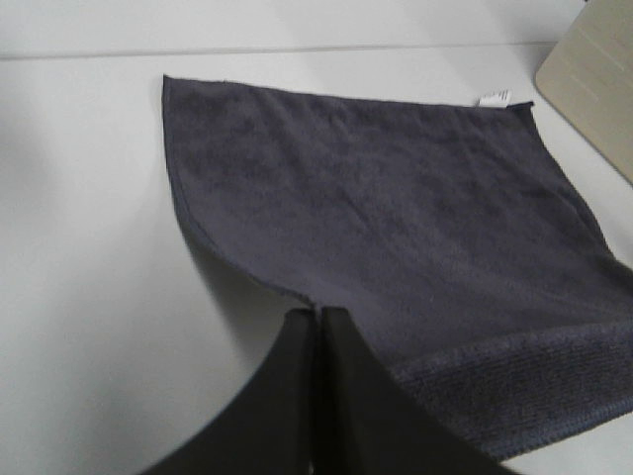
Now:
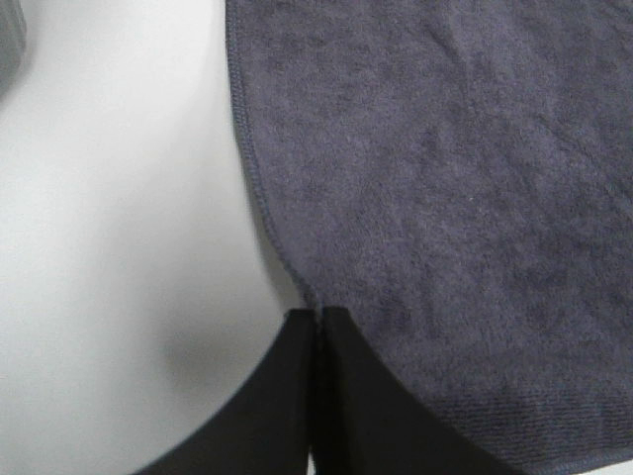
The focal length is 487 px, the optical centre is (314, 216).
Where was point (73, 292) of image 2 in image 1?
out of view
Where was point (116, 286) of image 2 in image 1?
out of view
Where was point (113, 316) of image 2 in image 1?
out of view
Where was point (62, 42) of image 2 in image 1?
out of view
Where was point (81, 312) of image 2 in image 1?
out of view
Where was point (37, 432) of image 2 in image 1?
out of view
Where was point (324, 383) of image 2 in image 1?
on the gripper
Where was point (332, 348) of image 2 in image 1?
on the gripper
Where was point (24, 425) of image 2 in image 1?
out of view
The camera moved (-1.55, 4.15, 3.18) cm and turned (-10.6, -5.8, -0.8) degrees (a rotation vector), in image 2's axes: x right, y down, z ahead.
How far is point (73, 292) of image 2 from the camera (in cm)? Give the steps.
Same point in image 1: out of view, so can't triangulate
Depth by eye ≈ 18.2 cm
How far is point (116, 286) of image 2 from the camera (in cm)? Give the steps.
Same point in image 1: out of view, so can't triangulate
Depth by eye ≈ 18.7 cm
